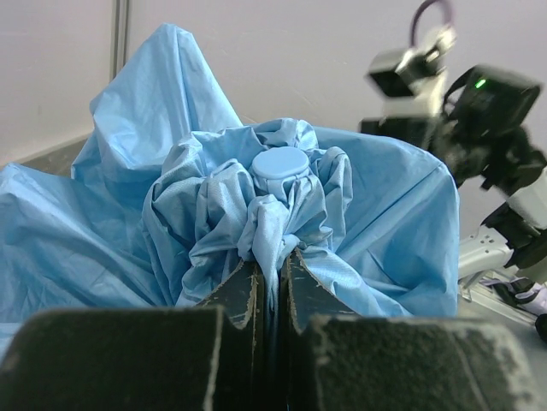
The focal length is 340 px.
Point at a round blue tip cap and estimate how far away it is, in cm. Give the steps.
Pixel: (278, 163)
Endpoints: (253, 170), (306, 155)
Apparent span = √((306 - 253)² + (170 - 155)²) = 55 px
Actual span ≈ 2.3 cm
Depth = focal length × actual span / apparent span = 340 × 2.3 / 55 = 14.2 cm
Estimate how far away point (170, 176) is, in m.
0.144
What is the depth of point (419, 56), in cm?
28.5
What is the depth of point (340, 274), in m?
0.135
